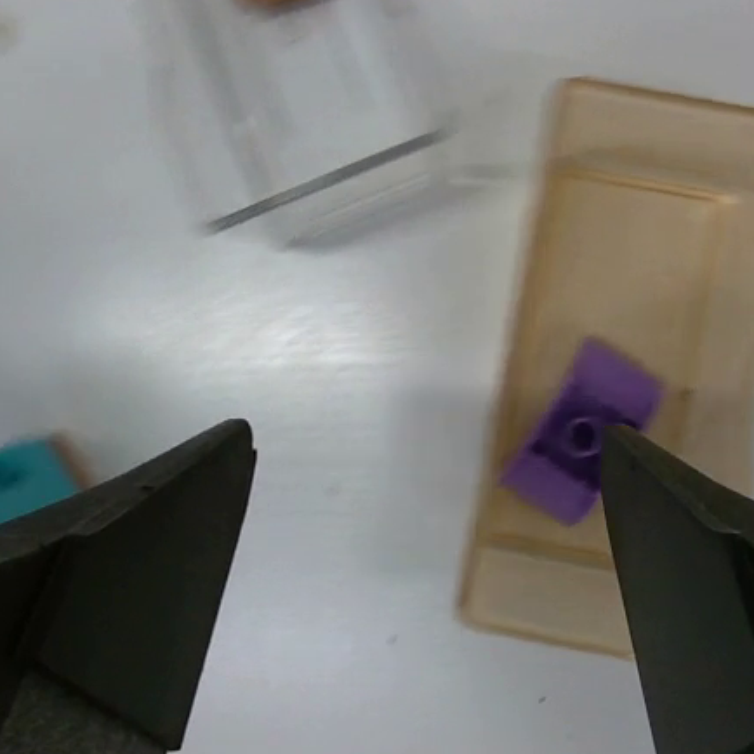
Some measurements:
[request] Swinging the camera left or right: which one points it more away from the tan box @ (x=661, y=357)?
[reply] left
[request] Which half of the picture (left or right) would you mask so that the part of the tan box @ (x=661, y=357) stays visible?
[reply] left
